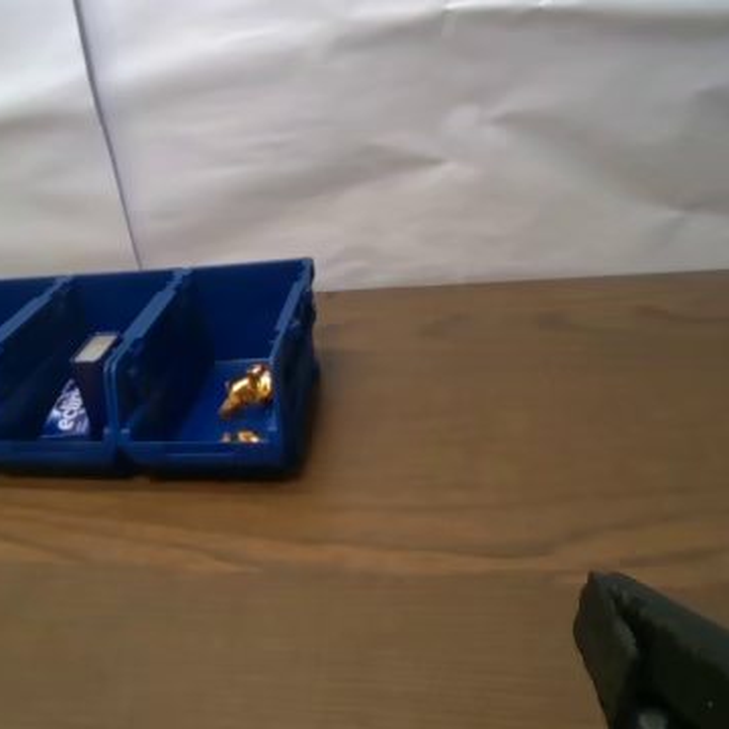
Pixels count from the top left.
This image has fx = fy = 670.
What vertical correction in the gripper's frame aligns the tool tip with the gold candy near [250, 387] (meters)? 0.151 m down
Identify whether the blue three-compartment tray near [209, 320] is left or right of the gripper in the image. left
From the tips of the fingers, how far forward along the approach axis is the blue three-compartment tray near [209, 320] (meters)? ~0.392 m
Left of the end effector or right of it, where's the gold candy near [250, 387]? left
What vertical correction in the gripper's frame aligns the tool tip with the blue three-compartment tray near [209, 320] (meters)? 0.134 m down
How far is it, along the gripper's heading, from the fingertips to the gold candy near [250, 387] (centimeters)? ~32.0 cm
